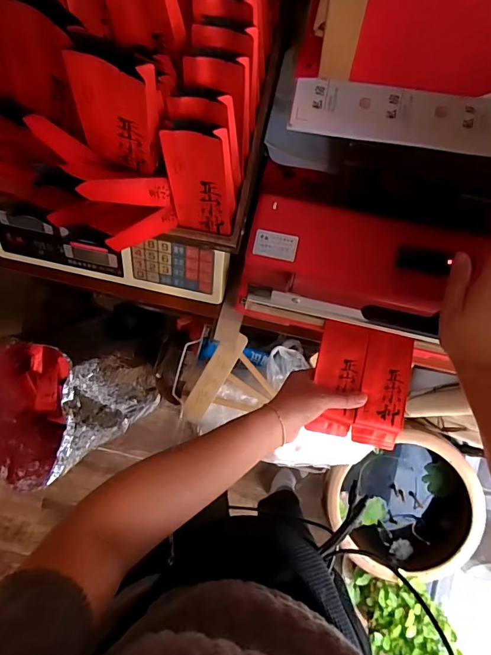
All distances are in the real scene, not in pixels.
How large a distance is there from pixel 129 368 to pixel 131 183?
2.447 feet

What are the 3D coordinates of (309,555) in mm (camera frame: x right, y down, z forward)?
(70, 248, 452)

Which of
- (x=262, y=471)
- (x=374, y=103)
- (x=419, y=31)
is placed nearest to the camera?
(x=419, y=31)

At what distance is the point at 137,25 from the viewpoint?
13.41 inches

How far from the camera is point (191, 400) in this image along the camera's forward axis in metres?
0.69

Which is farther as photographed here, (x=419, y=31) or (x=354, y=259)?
(x=354, y=259)

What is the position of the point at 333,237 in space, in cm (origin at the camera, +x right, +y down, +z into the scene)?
(10.4, -10.7, 49.0)

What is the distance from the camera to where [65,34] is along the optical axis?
259 millimetres

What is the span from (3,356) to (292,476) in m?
0.82

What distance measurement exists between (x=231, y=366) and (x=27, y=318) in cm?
97.9

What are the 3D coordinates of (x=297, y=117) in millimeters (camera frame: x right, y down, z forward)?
(53, -214, 423)

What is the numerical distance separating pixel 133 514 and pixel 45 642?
0.12m

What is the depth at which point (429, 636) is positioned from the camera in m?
0.91

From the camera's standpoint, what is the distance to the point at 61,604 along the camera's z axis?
25.3 centimetres

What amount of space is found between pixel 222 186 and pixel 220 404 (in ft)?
1.39

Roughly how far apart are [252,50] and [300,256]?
0.703ft

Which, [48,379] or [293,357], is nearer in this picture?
[293,357]

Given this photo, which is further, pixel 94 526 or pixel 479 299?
pixel 479 299

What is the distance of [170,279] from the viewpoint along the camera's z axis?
0.55 m

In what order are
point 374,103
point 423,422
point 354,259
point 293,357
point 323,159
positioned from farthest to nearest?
point 423,422 > point 293,357 > point 323,159 > point 354,259 > point 374,103

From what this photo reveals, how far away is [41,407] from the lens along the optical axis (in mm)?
1103

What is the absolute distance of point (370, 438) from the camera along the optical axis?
48.9cm

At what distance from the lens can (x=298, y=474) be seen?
119.9 cm
